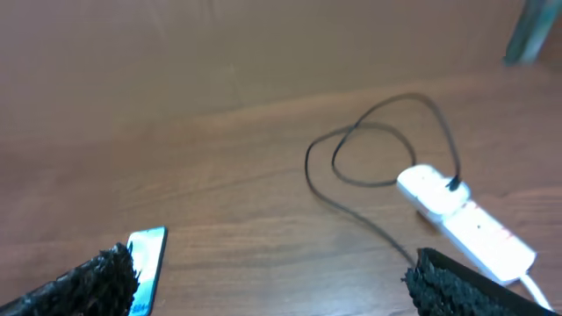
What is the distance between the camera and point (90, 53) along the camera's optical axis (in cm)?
70.7

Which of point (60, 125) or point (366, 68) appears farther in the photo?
point (60, 125)

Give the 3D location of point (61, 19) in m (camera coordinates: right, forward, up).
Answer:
(-0.505, 0.655, 0.318)

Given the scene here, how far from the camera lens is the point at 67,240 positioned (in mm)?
571

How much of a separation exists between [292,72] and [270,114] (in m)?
0.122

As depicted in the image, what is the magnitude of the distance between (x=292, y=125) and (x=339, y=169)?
0.605ft

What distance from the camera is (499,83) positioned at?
0.656 m

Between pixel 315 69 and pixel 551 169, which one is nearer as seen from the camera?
pixel 551 169

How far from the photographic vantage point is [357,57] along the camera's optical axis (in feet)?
2.286

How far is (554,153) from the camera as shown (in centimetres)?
49.7

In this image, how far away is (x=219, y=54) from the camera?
702mm

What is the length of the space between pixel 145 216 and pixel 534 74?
922 mm

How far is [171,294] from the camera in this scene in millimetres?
449

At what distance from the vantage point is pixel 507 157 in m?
0.510

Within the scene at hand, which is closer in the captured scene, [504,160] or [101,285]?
[101,285]

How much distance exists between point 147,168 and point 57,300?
26.85 inches

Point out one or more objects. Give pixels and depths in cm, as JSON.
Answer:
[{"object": "phone", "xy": [147, 257], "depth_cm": 49.7}, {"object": "socket", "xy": [464, 219], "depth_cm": 41.5}]

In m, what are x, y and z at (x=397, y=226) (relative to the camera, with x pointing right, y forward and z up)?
(0.192, 0.456, -0.113)
